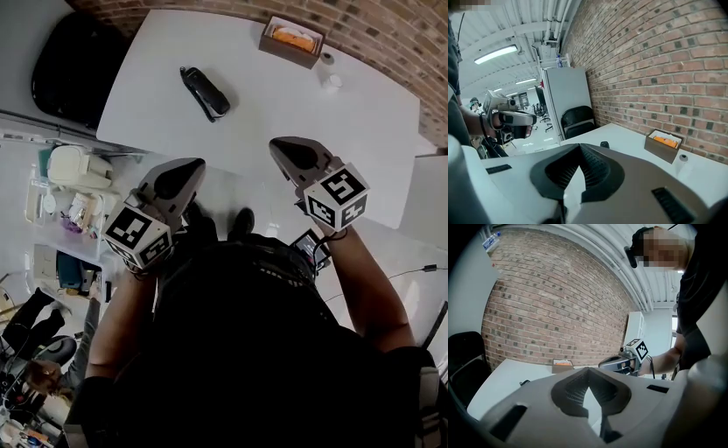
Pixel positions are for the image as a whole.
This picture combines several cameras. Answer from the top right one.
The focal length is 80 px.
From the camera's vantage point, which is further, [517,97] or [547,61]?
[517,97]

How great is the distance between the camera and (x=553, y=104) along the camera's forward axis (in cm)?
85.3

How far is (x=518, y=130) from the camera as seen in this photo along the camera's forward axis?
17.5 centimetres

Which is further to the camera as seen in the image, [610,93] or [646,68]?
[610,93]

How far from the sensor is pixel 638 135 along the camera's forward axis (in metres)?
0.568

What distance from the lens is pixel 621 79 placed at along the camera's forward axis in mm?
614

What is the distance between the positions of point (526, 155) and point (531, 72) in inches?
171.68

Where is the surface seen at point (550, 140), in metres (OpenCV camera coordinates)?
(-1.189, 0.917, 2.203)

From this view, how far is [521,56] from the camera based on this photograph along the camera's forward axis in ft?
5.761

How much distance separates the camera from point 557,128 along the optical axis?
91.8 cm

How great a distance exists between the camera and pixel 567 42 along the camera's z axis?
1.333m

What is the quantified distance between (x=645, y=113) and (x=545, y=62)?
171.8 centimetres

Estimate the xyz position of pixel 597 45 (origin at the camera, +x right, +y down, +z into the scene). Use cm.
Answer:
(12.5, -73.4, 68.1)

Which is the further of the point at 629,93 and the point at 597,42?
the point at 597,42

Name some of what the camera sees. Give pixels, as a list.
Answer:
- brown cardboard box [663, 145]

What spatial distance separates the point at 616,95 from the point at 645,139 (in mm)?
473

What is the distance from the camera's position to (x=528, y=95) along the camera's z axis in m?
3.232

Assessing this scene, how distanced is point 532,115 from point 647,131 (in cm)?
71.9
